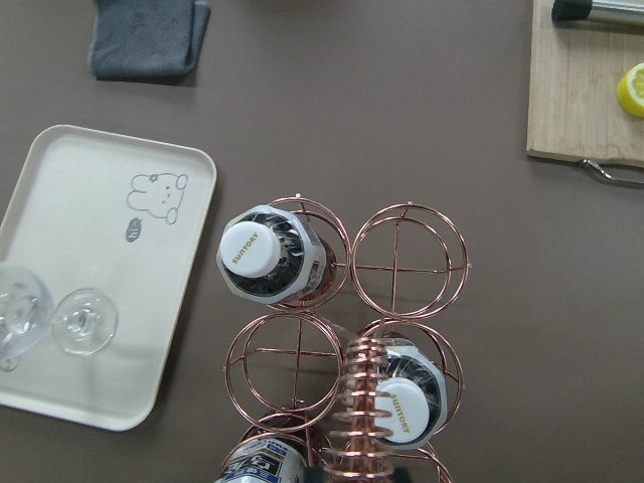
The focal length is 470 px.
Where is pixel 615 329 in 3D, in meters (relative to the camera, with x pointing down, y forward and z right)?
(0.091, 0.498, 0.312)

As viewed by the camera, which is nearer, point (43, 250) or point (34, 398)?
point (34, 398)

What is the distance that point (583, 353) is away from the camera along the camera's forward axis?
1.617 ft

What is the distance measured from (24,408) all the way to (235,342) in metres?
0.22

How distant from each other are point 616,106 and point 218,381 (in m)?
0.54

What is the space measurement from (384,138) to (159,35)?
302mm

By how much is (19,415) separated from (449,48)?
2.081ft

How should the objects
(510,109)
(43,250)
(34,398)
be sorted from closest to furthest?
1. (34,398)
2. (43,250)
3. (510,109)

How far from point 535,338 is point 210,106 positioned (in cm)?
45.1

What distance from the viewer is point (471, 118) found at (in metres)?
0.55

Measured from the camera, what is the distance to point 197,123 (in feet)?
1.82

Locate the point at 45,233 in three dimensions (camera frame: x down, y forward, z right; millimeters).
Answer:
(-12, 525, -311)

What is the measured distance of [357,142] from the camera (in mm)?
547

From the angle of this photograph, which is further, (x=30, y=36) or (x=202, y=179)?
(x=30, y=36)

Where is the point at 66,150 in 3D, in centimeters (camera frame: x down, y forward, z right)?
(-11.0, 54.7, -29.9)

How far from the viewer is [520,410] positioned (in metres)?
0.48

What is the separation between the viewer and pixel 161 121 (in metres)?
0.56

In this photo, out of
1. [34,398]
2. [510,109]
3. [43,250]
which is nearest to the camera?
[34,398]

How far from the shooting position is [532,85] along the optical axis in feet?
1.80

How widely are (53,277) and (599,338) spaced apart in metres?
0.59

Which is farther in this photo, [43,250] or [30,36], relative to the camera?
[30,36]

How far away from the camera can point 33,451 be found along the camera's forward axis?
47.5 cm

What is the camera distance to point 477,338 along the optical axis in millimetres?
497
